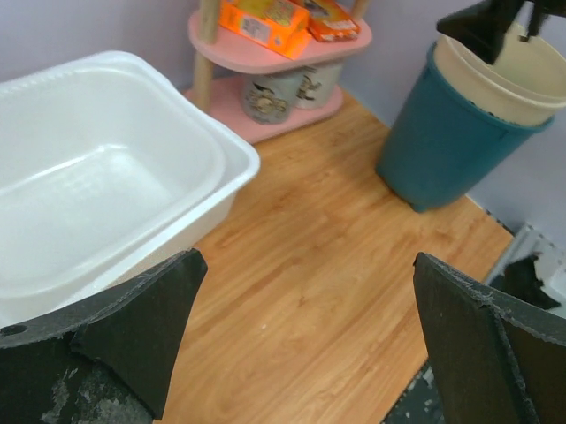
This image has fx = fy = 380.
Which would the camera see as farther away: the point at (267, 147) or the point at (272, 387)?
the point at (267, 147)
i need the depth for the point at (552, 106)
roughly 535 millimetres
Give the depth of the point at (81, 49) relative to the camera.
roughly 649 millimetres
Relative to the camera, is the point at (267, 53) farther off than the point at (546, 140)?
no
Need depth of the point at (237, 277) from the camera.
roughly 607 millimetres
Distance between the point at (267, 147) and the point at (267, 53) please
roughly 200 millimetres
